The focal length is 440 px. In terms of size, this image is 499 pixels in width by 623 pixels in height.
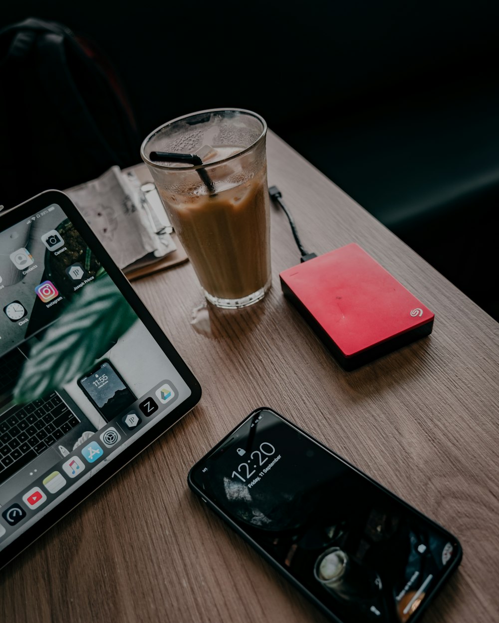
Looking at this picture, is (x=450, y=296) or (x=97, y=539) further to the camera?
(x=450, y=296)

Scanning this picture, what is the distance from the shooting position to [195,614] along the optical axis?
11.8 inches

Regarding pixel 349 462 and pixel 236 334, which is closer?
pixel 349 462

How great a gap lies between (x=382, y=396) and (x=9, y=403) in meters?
0.32

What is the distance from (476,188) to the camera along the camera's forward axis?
0.94 metres

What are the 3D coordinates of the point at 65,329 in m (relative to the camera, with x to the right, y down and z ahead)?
(-0.16, 0.02, 0.38)

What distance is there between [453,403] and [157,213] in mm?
474

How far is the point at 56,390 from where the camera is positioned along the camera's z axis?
370mm

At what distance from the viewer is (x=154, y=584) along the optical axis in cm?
32

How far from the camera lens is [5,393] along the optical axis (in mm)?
351

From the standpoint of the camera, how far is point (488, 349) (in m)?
0.41

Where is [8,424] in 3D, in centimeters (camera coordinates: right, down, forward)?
(-19, 9, 35)

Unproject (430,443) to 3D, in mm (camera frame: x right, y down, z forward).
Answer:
(147, 107, 354)

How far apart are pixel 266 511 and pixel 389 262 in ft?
1.02

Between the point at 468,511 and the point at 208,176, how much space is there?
1.11 ft

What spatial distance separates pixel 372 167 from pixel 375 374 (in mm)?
785

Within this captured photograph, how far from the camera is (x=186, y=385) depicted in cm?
41

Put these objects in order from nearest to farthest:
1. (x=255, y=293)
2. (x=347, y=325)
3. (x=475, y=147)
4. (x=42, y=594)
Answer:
(x=42, y=594)
(x=347, y=325)
(x=255, y=293)
(x=475, y=147)

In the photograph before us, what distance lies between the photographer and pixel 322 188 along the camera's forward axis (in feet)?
2.09

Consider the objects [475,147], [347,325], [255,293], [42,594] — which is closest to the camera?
[42,594]

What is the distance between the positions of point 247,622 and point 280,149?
0.68 m

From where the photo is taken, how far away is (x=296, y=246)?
1.82ft

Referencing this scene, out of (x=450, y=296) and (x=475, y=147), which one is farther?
(x=475, y=147)
